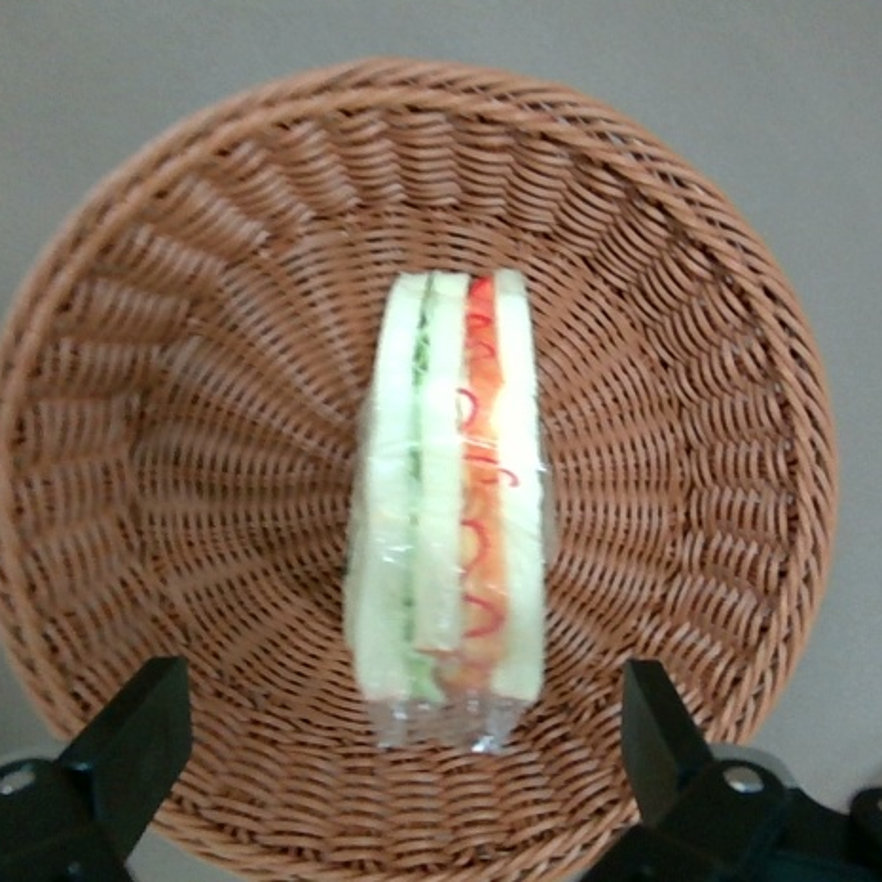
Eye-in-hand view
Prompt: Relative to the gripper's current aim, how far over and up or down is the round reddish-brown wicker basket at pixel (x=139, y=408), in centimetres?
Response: left: 11.1 centimeters / up: 4.3 centimeters

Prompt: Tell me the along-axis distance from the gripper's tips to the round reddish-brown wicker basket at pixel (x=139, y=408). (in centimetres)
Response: 12.4 centimeters

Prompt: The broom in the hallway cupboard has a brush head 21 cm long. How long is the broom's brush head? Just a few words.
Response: 21 cm

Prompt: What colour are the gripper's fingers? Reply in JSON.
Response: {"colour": "black"}

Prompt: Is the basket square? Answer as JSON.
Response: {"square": false, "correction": "The basket is round."}

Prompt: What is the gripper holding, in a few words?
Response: Nothing, it's empty.

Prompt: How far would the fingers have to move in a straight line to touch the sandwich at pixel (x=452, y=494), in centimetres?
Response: 5.5 centimeters

